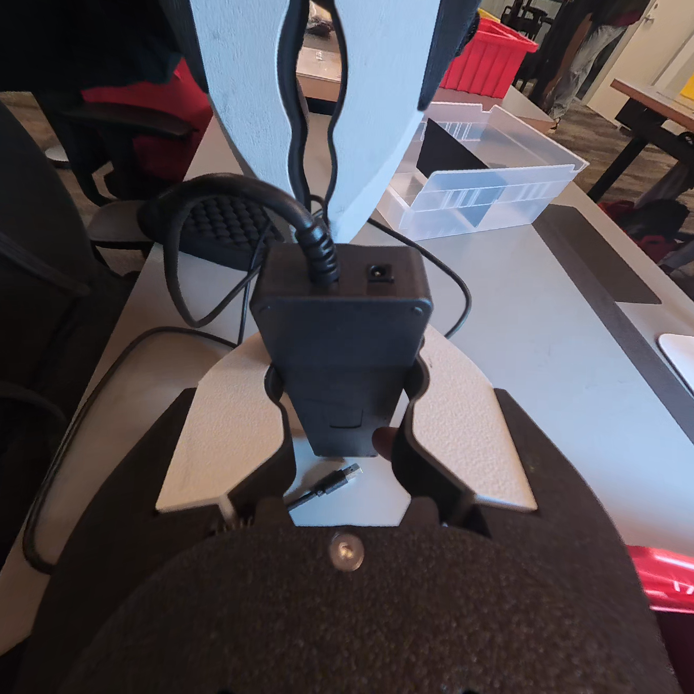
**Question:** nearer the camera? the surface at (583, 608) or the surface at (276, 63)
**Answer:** surface at (583, 608)

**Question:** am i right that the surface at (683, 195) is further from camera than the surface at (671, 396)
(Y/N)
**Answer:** Y

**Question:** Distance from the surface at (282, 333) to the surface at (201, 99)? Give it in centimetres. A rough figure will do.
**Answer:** 77

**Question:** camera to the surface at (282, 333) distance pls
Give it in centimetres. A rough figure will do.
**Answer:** 8

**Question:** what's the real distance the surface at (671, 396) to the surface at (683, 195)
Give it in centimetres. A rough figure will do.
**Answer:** 379

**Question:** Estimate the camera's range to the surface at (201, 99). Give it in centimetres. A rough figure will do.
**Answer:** 59

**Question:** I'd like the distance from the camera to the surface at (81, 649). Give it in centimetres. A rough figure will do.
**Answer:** 4

